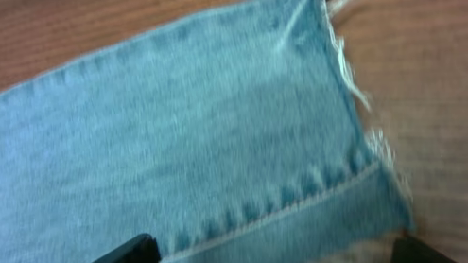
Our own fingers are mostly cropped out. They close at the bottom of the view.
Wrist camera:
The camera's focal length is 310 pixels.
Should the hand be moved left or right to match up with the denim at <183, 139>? left
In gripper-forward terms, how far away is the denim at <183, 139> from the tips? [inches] 2.6
